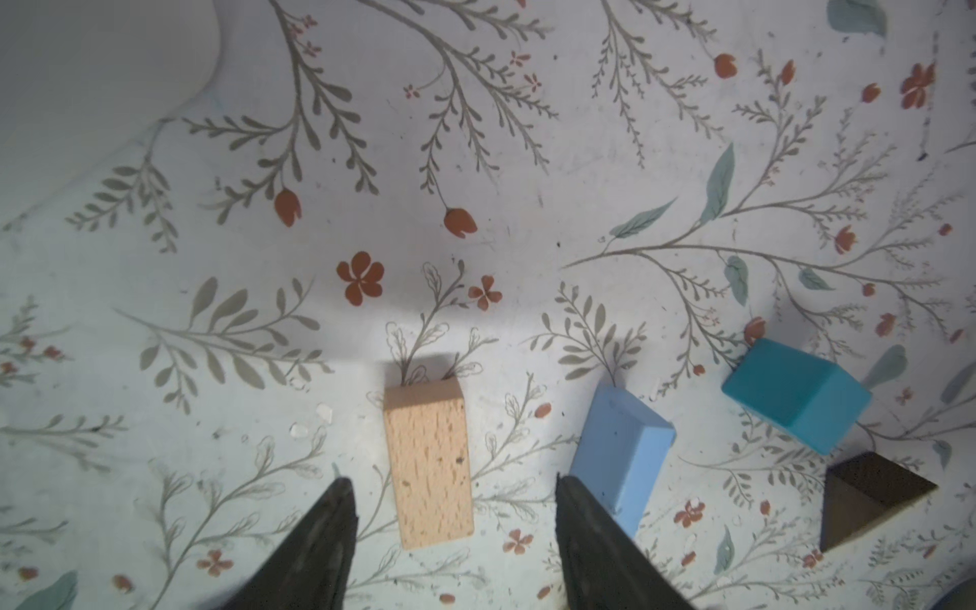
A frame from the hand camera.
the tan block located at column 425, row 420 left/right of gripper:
Left.
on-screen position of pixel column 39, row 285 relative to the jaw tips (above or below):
Above.
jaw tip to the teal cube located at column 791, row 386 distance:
14.3 centimetres.
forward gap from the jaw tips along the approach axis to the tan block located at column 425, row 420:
3.1 centimetres.
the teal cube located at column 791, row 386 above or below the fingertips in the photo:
Above.
